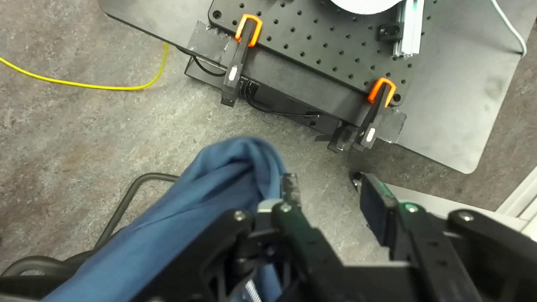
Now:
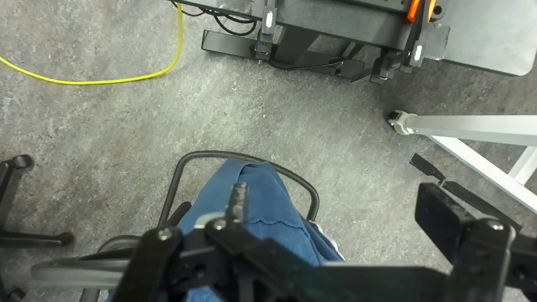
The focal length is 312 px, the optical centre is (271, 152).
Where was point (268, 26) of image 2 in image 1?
[230, 79]
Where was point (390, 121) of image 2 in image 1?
[354, 181]
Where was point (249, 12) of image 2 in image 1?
[219, 60]
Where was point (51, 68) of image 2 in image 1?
[25, 58]
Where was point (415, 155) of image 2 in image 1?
hidden
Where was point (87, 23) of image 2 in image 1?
[75, 23]
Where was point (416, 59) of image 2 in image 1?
[368, 140]
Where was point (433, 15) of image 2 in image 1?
[392, 101]
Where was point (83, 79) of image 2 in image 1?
[56, 77]
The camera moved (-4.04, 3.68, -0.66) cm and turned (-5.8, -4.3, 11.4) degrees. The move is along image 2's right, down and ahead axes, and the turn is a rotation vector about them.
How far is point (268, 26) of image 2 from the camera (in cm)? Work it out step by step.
In image 1: (230, 79)
Lens distortion: small
Corrected for the turn = (230, 79) rotated by (5.8, 4.3, -11.4) degrees = (236, 53)
Shift in x = 236 - 268 = -32 px
Pixels from centre = 236 - 271 = -35 px
Depth = (focal length × move right - pixels from centre × move ahead) / shift = (312 × (-4.04) - (-35) × (-0.66)) / (-32) = (-1260.48 - 23.1) / (-32) = -1283.58 / (-32) = 40.1 cm
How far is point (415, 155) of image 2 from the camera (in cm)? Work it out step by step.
In image 1: hidden, so can't triangulate
Depth by eye ≈ 131.6 cm
